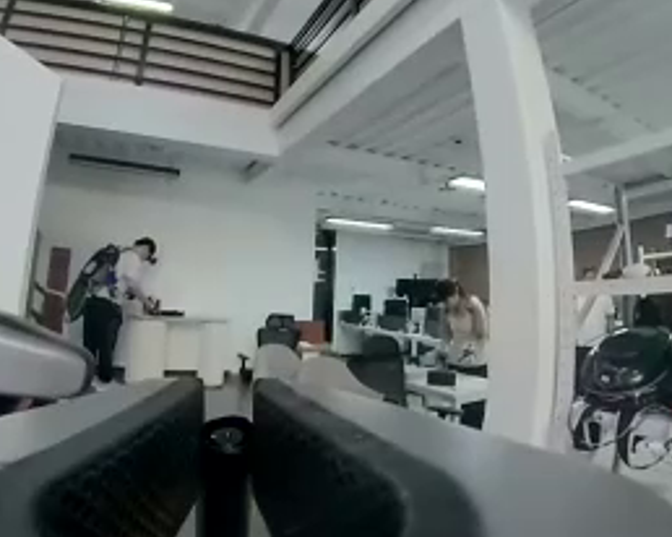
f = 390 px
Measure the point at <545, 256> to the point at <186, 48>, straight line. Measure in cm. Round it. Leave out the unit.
356
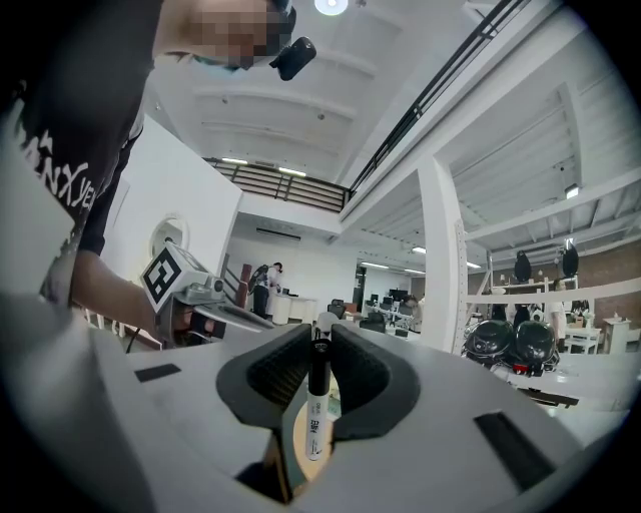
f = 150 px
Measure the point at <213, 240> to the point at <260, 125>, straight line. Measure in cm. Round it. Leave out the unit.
547
